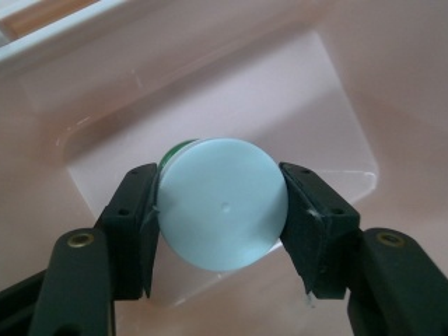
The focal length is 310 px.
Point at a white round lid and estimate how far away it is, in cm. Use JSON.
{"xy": [223, 192], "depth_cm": 9.1}
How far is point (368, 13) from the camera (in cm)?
18.4
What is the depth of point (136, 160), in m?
0.212
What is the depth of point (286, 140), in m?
0.224
